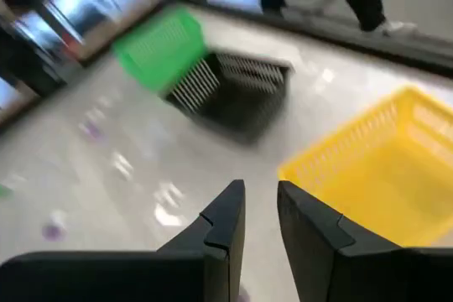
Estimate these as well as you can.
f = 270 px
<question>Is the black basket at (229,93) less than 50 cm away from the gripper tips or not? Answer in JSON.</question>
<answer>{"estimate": true}</answer>
